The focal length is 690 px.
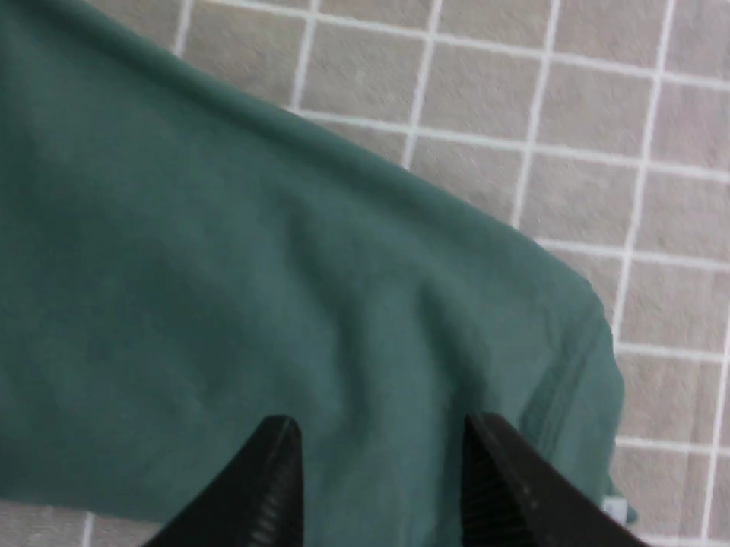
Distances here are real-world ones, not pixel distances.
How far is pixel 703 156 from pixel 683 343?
0.249ft

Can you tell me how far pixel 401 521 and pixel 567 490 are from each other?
0.187m

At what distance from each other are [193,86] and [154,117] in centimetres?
1.8

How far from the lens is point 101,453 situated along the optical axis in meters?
0.254

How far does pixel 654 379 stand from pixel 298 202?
158 mm

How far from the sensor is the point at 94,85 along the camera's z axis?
0.832 ft

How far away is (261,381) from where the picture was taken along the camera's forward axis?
0.855 feet

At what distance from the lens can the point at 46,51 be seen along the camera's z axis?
250 mm

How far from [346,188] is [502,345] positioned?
8.5 cm

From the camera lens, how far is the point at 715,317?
0.917ft

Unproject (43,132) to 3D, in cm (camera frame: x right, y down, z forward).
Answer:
(-11.7, -5.1, 25.2)

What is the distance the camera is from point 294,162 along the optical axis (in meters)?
0.263

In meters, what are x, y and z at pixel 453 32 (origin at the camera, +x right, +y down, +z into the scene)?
(0.035, -0.094, 0.271)

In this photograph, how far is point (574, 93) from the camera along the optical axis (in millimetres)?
276

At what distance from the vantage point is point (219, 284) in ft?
0.855

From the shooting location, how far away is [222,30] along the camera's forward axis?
26.2 cm

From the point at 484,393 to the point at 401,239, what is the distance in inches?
2.64

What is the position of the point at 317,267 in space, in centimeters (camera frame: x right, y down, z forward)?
(-1.8, -0.2, 26.4)
